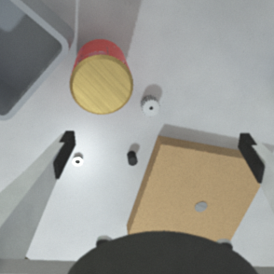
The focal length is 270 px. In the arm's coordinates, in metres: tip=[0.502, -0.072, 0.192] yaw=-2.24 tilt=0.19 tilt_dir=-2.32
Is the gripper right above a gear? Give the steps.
Gear: pixel (150, 105)
Spot straight below the gripper: (130, 73)
Gap right in the picture ≈ 0.040 m
Gap up in the picture ≈ -0.081 m
Picture right, in the arm's axes = (cos(yaw), sin(yaw)) = (cos(-2.24), sin(-2.24)) = (-0.620, -0.784)
Picture up, in the arm's axes = (-sin(yaw), cos(yaw)) = (0.784, -0.620)
Move = gap right × picture right + gap up × picture up = 0.040 × (-0.620, -0.784) + (-0.081) × (0.784, -0.620) = (-0.088, 0.019) m
Goal = tip + move = (0.502, -0.072) + (-0.088, 0.019) = (0.414, -0.053) m
Distance to move = √((-0.088)² + 0.019²) = 0.090 m
Lined up (within 0.02 m)? 0.090 ≥ 0.02, so no
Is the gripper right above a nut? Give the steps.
Nut: pixel (77, 162)
Spot straight below the gripper: (130, 73)
Gap right in the picture ≈ -0.085 m
Gap up in the picture ≈ -0.189 m
Picture right, in the arm's axes = (cos(yaw), sin(yaw)) = (cos(-2.24), sin(-2.24)) = (-0.620, -0.784)
Picture up, in the arm's axes = (-sin(yaw), cos(yaw)) = (0.784, -0.620)
Move = gap right × picture right + gap up × picture up = -0.085 × (-0.620, -0.784) + (-0.189) × (0.784, -0.620) = (-0.095, 0.184) m
Goal = tip + move = (0.502, -0.072) + (-0.095, 0.184) = (0.407, 0.112) m
Distance to move = √((-0.095)² + 0.184²) = 0.207 m
Lined up (within 0.02 m)? 0.207 ≥ 0.02, so no
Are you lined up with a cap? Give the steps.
Cap: pixel (131, 159)
Spot straight below the gripper: (130, 73)
Gap right in the picture ≈ 0.008 m
Gap up in the picture ≈ -0.178 m
Picture right, in the arm's axes = (cos(yaw), sin(yaw)) = (cos(-2.24), sin(-2.24)) = (-0.620, -0.784)
Picture up, in the arm's axes = (-sin(yaw), cos(yaw)) = (0.784, -0.620)
Move = gap right × picture right + gap up × picture up = 0.008 × (-0.620, -0.784) + (-0.178) × (0.784, -0.620) = (-0.145, 0.104) m
Goal = tip + move = (0.502, -0.072) + (-0.145, 0.104) = (0.357, 0.032) m
Distance to move = √((-0.145)² + 0.104²) = 0.178 m
Lined up (within 0.02 m)? 0.178 ≥ 0.02, so no
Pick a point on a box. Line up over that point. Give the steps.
Box: pixel (189, 184)
Spot straight below the gripper: (130, 73)
Gap right in the picture ≈ 0.113 m
Gap up in the picture ≈ -0.242 m
Picture right, in the arm's axes = (cos(yaw), sin(yaw)) = (cos(-2.24), sin(-2.24)) = (-0.620, -0.784)
Picture up, in the arm's axes = (-sin(yaw), cos(yaw)) = (0.784, -0.620)
Move = gap right × picture right + gap up × picture up = 0.113 × (-0.620, -0.784) + (-0.242) × (0.784, -0.620) = (-0.260, 0.061) m
Goal = tip + move = (0.502, -0.072) + (-0.260, 0.061) = (0.242, -0.011) m
Distance to move = √((-0.260)² + 0.061²) = 0.267 m
Lined up to begin with (within 0.02 m)? 0.267 ≥ 0.02, so no
